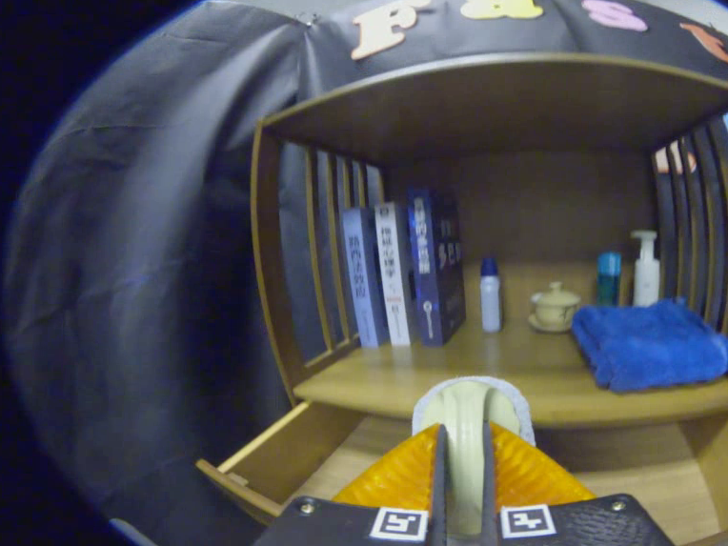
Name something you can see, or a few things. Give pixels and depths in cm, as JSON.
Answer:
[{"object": "lidded cup", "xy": [556, 308], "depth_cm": 39.7}, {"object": "small bottle", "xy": [491, 295], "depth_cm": 46.0}, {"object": "open drawer", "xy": [270, 459], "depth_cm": 28.4}, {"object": "folded blue towel", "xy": [650, 343], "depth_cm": 20.7}, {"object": "bench", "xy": [438, 372], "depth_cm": 36.7}, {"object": "pump bottle", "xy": [645, 267], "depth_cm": 33.8}]

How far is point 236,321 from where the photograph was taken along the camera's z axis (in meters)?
0.72

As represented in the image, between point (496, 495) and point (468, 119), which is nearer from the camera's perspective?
point (496, 495)

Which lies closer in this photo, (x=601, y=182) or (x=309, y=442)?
(x=309, y=442)

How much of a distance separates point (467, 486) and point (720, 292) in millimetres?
404

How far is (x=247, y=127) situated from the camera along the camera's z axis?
692 millimetres

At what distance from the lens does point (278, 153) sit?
1.228 feet

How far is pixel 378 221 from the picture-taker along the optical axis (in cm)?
47.4

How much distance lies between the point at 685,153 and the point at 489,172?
354 millimetres

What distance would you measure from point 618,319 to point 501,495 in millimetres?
340

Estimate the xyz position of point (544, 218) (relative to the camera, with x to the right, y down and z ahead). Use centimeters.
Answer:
(30.9, -12.1, 48.0)

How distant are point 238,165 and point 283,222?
0.720 ft

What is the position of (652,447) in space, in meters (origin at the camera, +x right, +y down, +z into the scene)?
(0.335, 0.247, 0.197)

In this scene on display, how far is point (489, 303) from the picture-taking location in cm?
46.3

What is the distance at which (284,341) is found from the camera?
37.6cm

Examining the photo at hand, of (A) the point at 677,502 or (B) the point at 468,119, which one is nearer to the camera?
(A) the point at 677,502

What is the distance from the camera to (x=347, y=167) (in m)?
0.51

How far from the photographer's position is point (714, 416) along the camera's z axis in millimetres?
130
